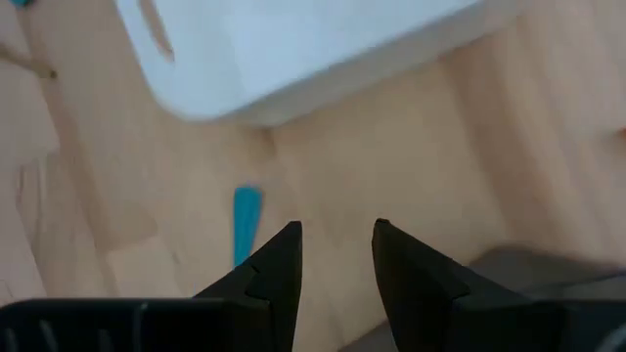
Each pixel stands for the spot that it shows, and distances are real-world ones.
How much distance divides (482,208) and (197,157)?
0.573ft

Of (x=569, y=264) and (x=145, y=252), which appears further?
(x=145, y=252)

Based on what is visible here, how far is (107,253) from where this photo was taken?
0.678 ft

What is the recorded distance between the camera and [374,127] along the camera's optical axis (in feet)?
0.61

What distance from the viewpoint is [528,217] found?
0.587ft

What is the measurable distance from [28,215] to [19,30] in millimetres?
125

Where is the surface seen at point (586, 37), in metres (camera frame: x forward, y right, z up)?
(0.175, 0.153, 0.078)

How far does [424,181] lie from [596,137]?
0.10 m

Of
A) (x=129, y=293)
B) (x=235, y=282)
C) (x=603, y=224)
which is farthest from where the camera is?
(x=129, y=293)

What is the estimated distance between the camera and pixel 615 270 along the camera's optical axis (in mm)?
174

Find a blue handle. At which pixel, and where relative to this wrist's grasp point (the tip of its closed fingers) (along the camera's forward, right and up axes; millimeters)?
[245,224], offset (87, -52, -10)

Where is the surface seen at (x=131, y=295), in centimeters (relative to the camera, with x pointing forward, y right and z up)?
(20.5, -11.8, -7.7)

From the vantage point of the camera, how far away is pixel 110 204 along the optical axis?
0.677 ft

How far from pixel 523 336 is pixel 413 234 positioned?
147 millimetres

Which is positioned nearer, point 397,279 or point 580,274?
point 397,279

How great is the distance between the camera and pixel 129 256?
0.673 feet

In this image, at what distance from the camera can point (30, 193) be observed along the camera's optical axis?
21.2 cm

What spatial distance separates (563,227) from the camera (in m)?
0.18
